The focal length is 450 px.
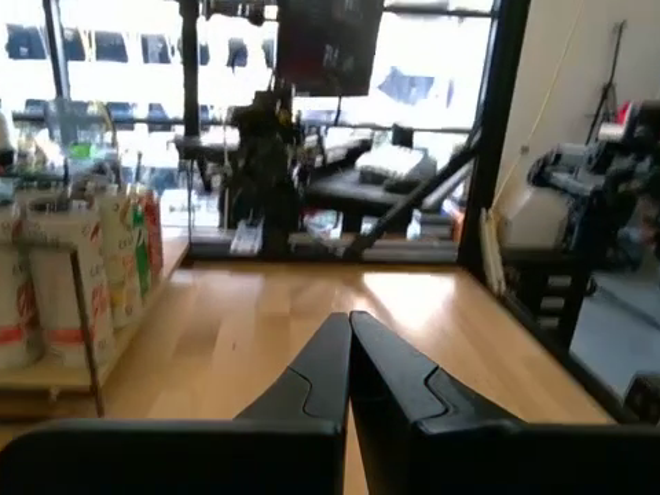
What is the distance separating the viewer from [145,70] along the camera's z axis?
3.39 meters

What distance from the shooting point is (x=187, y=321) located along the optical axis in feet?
1.94

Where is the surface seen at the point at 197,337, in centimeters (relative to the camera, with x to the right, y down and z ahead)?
(-16.9, 11.4, 55.3)

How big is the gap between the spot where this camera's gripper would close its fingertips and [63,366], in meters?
0.39

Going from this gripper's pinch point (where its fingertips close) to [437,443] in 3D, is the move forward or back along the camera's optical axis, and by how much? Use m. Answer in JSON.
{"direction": "back", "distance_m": 0.058}

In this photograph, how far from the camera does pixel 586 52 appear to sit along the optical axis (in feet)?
11.04

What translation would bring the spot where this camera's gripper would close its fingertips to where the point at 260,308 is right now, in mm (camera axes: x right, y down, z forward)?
(-104, 68, 526)

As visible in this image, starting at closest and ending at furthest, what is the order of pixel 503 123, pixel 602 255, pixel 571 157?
pixel 503 123 → pixel 602 255 → pixel 571 157

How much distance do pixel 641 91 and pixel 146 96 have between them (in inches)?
149.96

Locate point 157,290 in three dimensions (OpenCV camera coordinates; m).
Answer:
(-0.229, 0.057, 0.575)

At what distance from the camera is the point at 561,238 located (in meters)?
3.61

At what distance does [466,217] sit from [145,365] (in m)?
0.59

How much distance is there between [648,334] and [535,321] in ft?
7.50

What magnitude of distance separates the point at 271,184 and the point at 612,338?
2.42 metres

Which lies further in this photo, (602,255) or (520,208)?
(520,208)

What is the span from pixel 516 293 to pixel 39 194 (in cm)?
79.4

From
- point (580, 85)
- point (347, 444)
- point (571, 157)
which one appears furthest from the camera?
point (580, 85)

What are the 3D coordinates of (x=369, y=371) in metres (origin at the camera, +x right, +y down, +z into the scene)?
(0.007, 0.022, 0.081)

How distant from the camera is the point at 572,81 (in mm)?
3420

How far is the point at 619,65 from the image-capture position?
3.42m

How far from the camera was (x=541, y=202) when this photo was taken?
350.3cm

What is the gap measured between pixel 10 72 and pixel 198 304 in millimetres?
3644

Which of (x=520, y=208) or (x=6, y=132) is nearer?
(x=6, y=132)

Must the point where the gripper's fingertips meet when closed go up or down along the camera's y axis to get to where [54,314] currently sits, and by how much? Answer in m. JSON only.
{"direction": "down", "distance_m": 0.039}

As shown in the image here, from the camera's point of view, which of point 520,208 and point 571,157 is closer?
point 571,157

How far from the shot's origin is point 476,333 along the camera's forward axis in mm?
618

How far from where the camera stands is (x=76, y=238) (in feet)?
1.18
